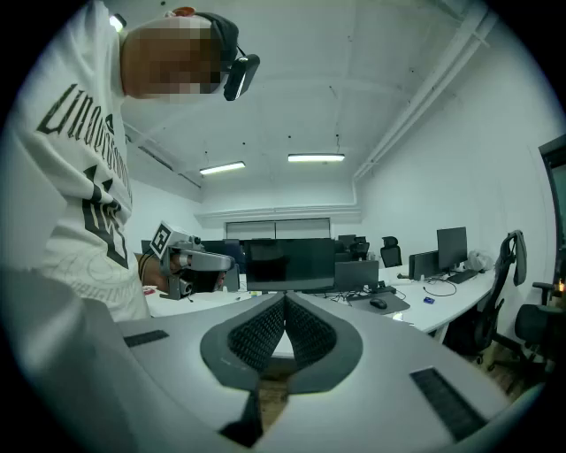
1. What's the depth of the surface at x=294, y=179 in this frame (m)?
3.93
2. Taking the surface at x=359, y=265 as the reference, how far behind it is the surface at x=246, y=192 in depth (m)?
3.10
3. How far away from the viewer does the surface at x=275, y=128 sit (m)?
2.44
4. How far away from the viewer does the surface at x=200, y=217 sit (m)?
4.10
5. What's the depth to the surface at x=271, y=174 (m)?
3.88
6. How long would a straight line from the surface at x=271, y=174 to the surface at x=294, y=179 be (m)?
0.71
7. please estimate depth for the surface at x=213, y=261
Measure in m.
0.23
